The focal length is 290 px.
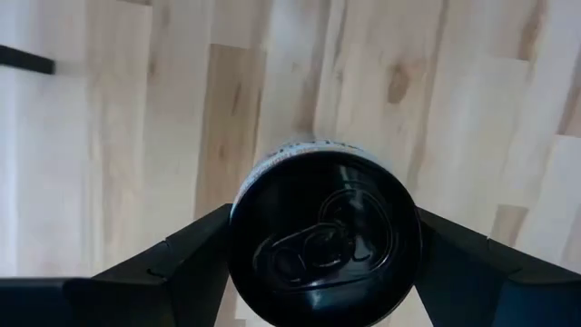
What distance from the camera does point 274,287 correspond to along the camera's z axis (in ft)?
0.293

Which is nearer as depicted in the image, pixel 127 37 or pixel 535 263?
pixel 535 263

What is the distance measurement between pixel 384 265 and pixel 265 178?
4.4cm

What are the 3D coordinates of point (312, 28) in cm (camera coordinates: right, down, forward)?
(1.6, -10.7, 22.9)

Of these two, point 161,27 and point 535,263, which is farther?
point 161,27

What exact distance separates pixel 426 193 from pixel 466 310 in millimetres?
207

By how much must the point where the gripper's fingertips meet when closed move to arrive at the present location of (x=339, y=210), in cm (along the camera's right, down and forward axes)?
(0.4, -0.6, -2.3)

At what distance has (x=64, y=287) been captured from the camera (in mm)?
34

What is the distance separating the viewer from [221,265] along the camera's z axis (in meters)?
0.087

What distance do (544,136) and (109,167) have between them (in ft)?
1.230

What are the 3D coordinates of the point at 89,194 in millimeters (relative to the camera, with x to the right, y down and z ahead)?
(-162, 23, 232)

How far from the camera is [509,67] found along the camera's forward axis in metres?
0.250

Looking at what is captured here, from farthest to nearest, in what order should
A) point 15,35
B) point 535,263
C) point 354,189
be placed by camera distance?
1. point 15,35
2. point 354,189
3. point 535,263

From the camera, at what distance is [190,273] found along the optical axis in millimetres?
66

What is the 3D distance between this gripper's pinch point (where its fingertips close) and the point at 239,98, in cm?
15.1

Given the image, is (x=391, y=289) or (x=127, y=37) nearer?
(x=391, y=289)

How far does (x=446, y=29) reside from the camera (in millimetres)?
239

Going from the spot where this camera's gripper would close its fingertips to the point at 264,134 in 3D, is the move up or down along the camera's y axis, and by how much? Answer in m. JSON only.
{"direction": "up", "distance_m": 0.044}

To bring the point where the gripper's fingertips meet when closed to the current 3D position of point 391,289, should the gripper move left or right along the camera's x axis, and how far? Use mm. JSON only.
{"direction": "right", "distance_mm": 20}

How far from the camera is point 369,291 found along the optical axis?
0.292 feet

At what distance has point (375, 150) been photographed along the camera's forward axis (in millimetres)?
250

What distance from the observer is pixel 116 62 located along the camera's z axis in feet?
0.716

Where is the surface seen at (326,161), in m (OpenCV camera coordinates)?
(0.010, -0.001, 0.085)

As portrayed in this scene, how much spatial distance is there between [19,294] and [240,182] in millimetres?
208

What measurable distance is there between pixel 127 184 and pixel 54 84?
0.296 ft

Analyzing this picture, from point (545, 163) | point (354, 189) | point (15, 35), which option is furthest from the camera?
point (545, 163)

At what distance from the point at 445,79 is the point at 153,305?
266 mm
